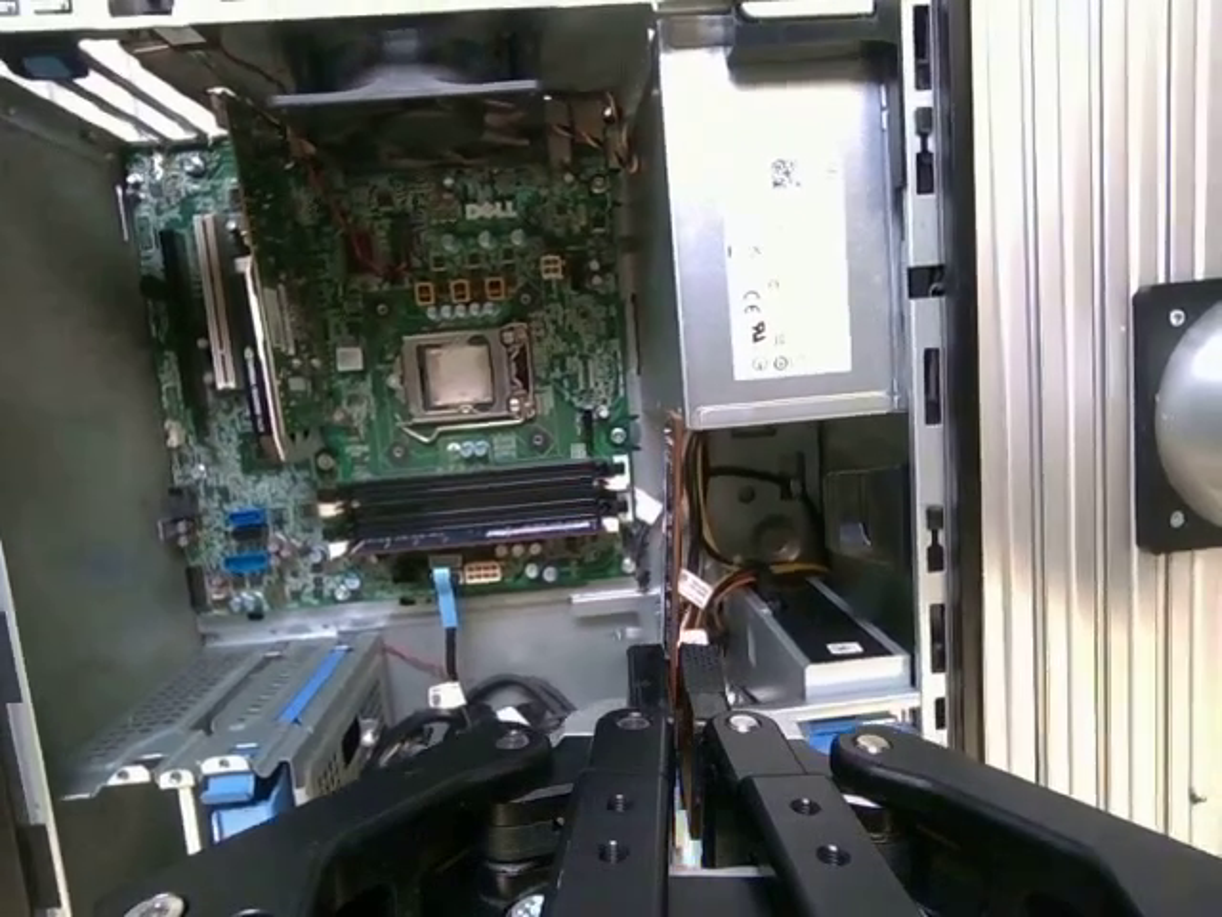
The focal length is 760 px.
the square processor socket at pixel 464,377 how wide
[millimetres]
Approximately 47 mm
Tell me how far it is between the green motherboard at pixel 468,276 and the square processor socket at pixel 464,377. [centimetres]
Approximately 5.3 cm
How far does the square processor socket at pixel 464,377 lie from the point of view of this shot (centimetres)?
Approximately 39.6 cm
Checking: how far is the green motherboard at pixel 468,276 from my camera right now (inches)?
Approximately 15.6 in
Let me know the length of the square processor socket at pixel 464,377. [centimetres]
Approximately 6.7 cm
